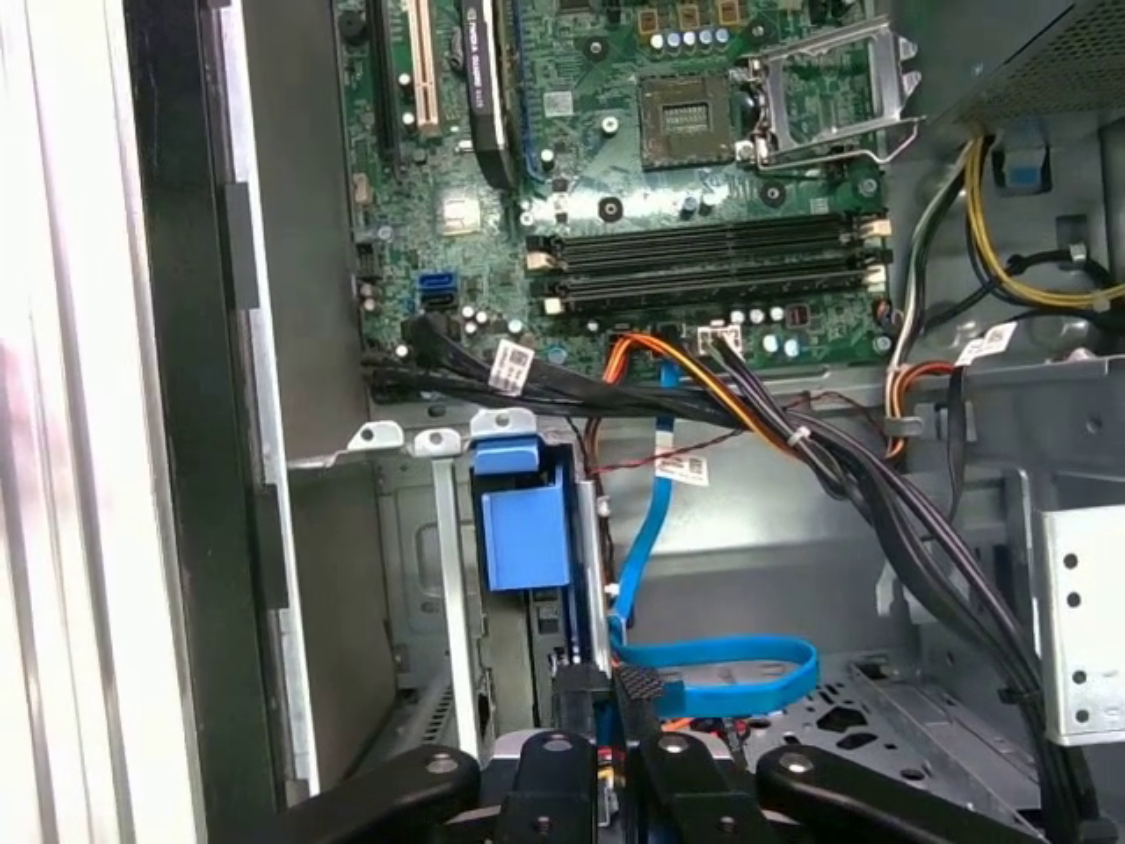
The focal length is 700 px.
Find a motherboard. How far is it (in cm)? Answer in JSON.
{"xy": [568, 183], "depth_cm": 32.6}
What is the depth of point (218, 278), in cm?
17.1
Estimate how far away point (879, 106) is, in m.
0.308
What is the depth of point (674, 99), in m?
0.322
